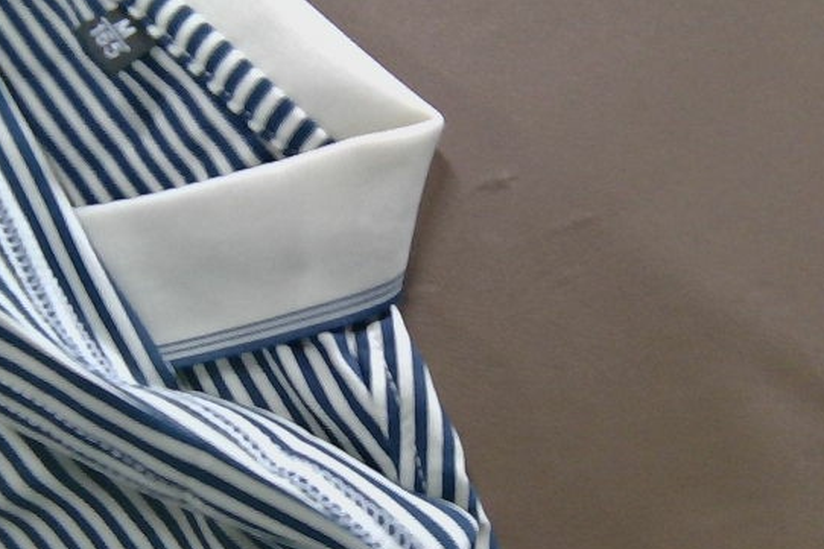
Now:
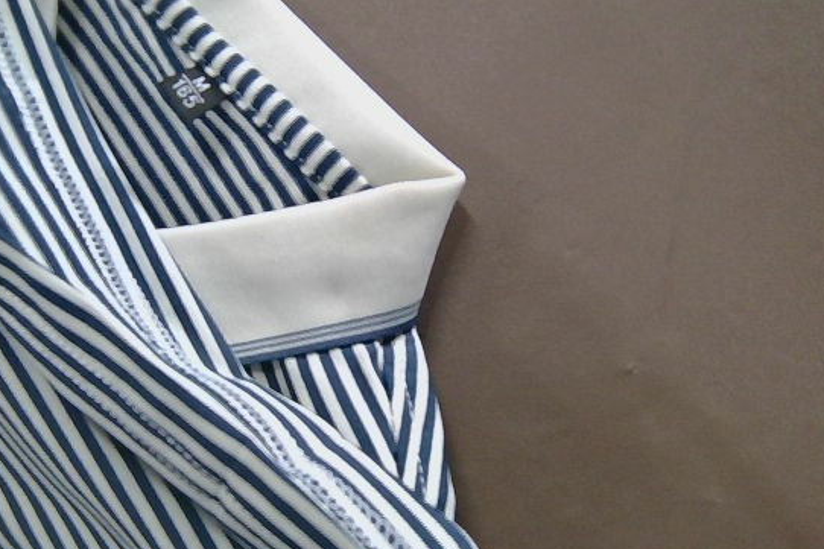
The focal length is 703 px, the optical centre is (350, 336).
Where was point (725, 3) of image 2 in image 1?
out of view
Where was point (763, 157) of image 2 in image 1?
out of view
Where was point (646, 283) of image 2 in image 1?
out of view
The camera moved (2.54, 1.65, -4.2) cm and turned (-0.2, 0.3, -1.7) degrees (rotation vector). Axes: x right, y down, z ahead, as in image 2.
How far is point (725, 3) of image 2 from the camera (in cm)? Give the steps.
Match in image 1: out of view, so can't triangulate
Depth: about 18.9 cm
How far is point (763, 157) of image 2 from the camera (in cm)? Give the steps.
Match in image 1: out of view, so can't triangulate
Depth: about 18.7 cm
